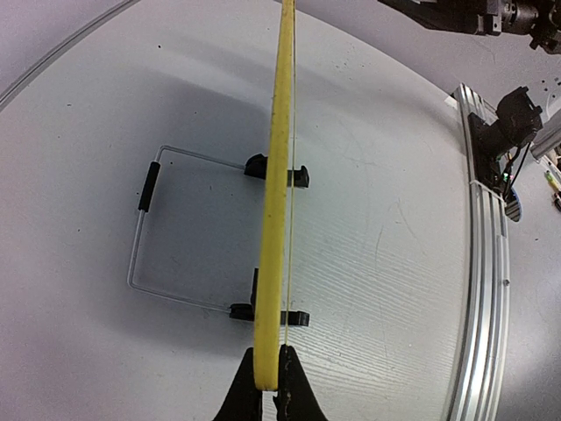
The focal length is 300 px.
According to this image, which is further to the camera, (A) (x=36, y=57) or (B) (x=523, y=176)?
(B) (x=523, y=176)

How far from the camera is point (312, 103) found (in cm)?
42.5

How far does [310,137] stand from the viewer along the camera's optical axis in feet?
1.284

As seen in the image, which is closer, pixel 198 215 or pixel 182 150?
pixel 198 215

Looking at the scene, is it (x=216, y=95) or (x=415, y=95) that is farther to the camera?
(x=415, y=95)

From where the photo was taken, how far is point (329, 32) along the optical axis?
0.554m

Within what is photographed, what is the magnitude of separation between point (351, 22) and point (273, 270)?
69.1cm

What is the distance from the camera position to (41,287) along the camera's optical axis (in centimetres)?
22.3

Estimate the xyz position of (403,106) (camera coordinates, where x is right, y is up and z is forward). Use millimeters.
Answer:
(241, 182, 496)

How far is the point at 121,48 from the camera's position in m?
0.388

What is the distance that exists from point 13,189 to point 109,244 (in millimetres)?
150

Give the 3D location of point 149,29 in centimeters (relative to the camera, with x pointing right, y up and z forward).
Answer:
(-21.4, 30.4, 42.5)

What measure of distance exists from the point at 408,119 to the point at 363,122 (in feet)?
0.362

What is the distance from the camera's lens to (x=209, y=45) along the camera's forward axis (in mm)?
434

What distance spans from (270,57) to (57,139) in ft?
1.140

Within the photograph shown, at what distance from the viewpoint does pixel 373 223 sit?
1.166 feet

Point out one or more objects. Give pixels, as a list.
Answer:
- wire stand [140, 228]

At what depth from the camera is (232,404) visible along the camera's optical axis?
60 mm
